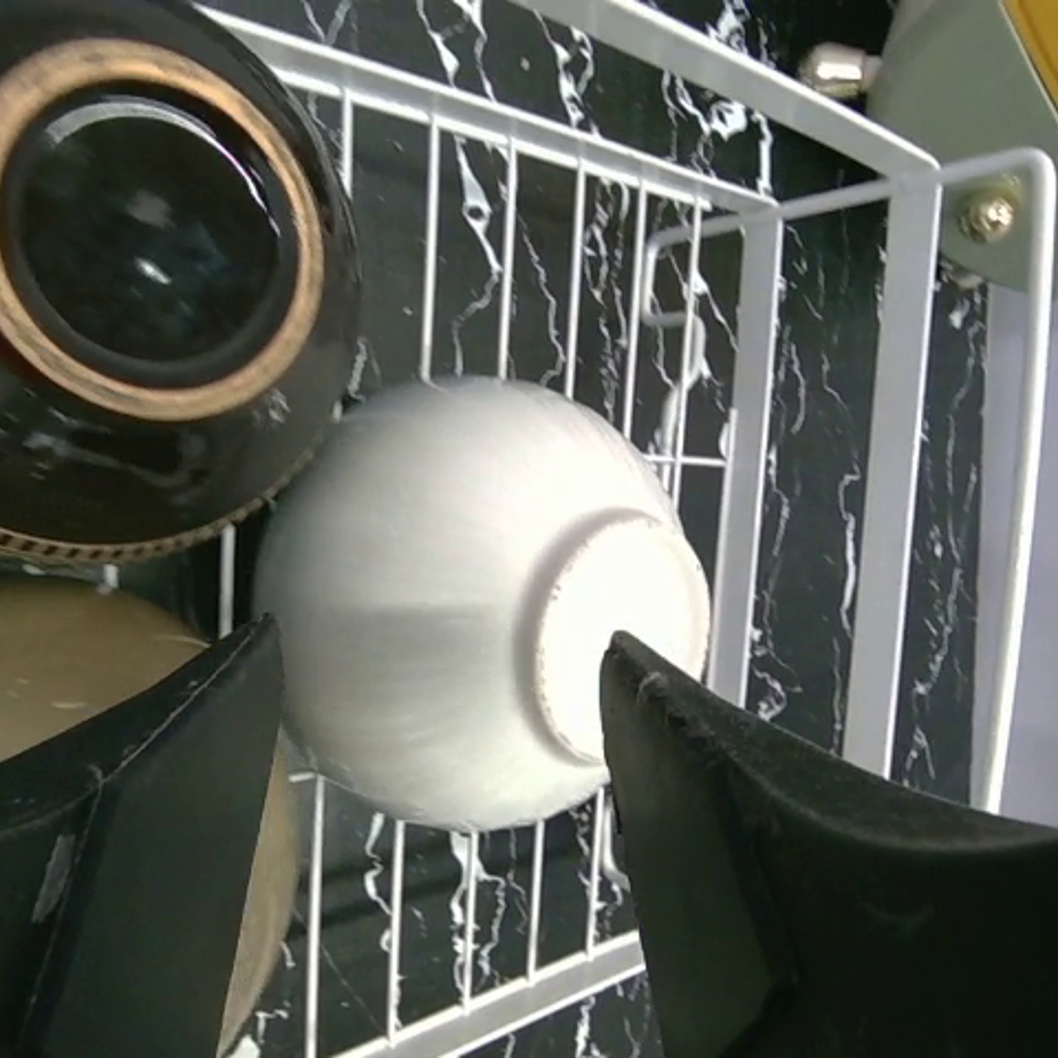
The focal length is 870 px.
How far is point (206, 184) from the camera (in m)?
0.129
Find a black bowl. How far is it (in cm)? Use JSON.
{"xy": [58, 265], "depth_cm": 12.0}
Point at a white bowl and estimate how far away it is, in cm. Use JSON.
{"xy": [474, 530], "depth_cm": 17.7}
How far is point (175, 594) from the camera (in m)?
0.239
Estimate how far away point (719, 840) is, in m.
0.088
